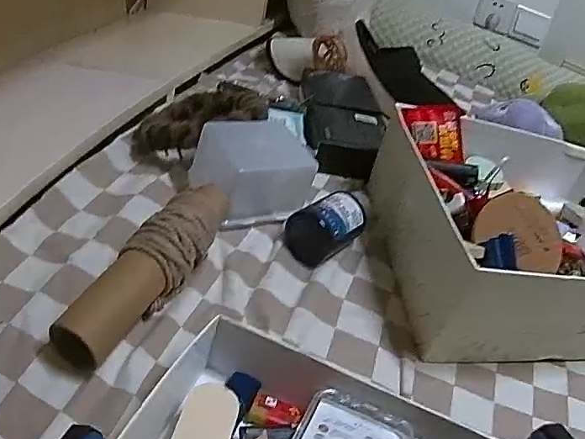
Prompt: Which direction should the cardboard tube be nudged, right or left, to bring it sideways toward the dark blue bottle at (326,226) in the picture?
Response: Right

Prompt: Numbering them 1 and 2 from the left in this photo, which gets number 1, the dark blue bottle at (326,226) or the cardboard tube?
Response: The cardboard tube

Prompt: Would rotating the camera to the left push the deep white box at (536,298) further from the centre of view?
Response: Yes

